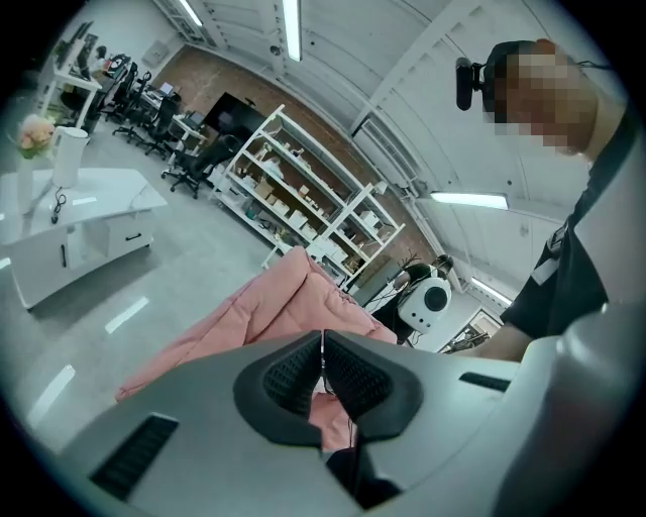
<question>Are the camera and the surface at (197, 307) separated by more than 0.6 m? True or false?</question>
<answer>True</answer>
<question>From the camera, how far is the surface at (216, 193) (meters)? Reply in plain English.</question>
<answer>The depth is 2.45 m.</answer>
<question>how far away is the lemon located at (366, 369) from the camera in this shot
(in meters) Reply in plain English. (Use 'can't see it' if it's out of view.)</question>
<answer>can't see it</answer>
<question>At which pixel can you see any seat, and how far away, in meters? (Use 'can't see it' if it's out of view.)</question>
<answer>(272, 302), 0.55 m</answer>
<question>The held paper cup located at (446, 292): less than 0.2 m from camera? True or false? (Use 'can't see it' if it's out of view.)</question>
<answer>can't see it</answer>
